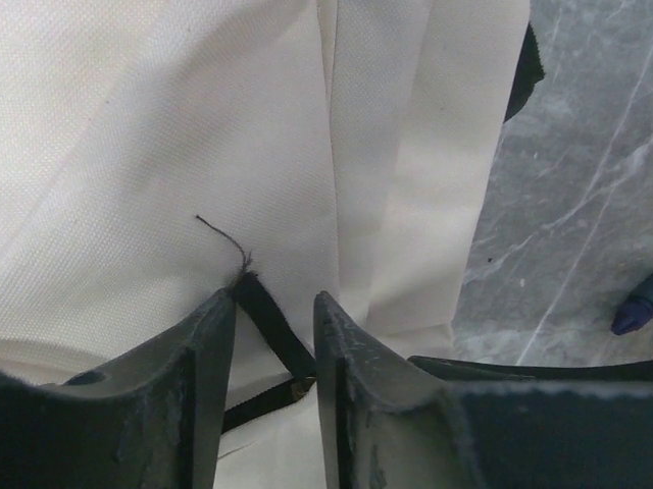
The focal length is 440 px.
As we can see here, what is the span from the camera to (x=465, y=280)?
256mm

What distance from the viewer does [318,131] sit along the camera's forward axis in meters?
0.136

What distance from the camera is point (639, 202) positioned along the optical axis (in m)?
0.301

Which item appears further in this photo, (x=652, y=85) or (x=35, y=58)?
(x=652, y=85)

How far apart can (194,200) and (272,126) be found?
31 millimetres

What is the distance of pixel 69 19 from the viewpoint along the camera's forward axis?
0.320ft

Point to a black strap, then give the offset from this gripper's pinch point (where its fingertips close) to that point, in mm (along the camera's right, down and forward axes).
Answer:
(267, 317), offset (-2, 7, 4)

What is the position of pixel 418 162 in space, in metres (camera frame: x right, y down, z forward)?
(0.035, -0.032, 0.173)

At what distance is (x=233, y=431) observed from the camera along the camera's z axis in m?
0.182

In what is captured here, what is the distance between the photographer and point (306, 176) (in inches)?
5.45

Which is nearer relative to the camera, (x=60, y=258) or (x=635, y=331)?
(x=60, y=258)

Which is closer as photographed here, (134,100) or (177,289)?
(134,100)

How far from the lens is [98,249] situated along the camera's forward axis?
11.1 cm

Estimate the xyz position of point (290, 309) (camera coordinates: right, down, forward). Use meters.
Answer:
(-0.013, 0.023, 0.158)

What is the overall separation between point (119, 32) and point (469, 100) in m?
0.120

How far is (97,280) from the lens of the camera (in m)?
0.116

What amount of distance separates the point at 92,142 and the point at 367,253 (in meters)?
0.111

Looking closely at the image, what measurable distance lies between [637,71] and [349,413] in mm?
295
